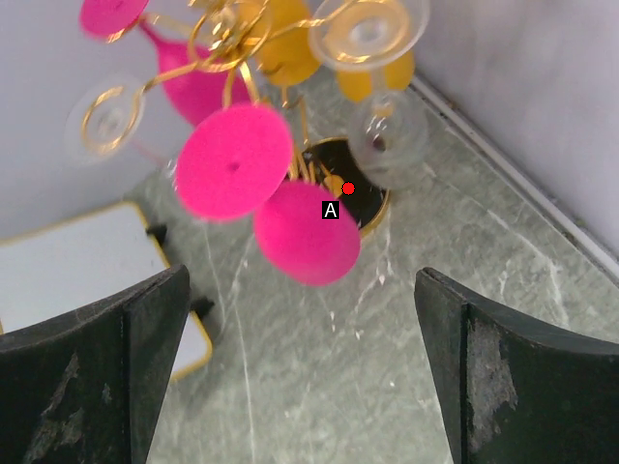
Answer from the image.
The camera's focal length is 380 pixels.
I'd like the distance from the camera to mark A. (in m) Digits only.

0.511

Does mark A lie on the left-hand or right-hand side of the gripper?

right

